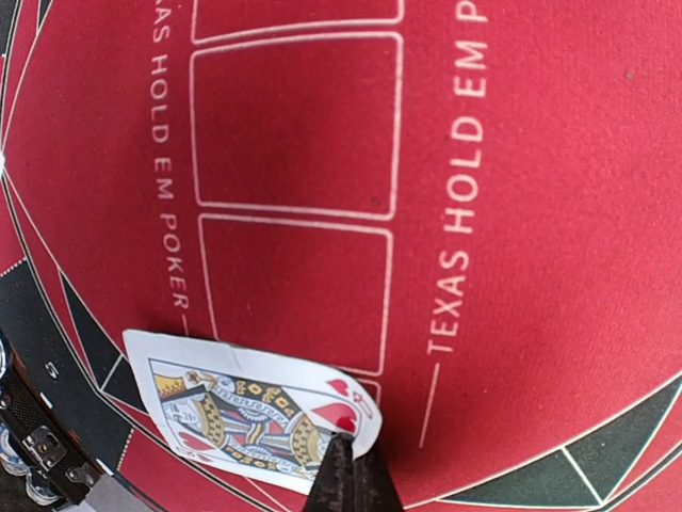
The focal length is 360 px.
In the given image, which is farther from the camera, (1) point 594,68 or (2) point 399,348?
(2) point 399,348

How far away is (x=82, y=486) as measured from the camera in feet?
0.559

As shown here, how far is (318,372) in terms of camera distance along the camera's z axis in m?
0.085

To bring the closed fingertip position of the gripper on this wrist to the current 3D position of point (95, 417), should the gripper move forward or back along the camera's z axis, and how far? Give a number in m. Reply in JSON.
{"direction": "forward", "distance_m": 0.048}

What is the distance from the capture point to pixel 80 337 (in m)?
0.116

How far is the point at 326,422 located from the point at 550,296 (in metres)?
0.064

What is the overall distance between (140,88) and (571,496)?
16.6 centimetres

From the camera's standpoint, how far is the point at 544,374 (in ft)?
0.228

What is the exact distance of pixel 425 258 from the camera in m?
0.068

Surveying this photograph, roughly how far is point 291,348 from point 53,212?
0.099 meters

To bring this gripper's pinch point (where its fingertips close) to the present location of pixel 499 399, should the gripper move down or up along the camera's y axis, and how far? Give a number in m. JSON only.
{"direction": "up", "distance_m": 0.022}

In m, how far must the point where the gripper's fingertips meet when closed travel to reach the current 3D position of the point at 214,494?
0.087

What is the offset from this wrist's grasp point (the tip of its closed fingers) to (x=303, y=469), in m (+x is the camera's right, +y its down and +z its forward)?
(-0.016, 0.012, 0.007)

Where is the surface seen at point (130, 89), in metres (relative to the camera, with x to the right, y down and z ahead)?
(-0.055, -0.045, 0.071)

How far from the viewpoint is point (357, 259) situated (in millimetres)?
71

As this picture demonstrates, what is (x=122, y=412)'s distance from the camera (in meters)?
0.127

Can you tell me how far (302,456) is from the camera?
98 mm

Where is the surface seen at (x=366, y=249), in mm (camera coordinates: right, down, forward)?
(3, -4, 70)

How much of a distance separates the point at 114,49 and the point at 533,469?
0.160m

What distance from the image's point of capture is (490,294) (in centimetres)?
6.7

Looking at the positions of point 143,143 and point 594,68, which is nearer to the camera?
point 594,68

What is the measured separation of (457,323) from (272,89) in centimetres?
6.0

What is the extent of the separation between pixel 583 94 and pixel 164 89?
0.285 ft

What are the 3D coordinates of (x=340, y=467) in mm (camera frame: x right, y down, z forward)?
(-2, 46, 73)
